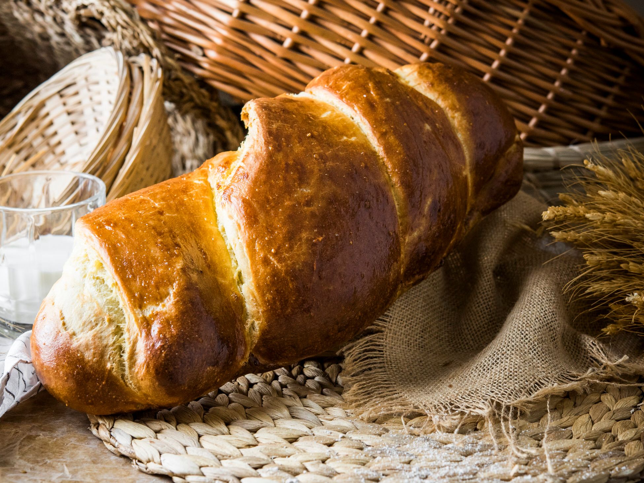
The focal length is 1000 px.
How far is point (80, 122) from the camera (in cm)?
78.5
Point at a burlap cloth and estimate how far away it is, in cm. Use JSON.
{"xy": [486, 329], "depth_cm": 59.1}
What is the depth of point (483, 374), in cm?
53.8
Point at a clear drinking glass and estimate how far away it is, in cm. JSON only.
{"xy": [29, 238], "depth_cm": 59.6}
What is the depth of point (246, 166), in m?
0.520
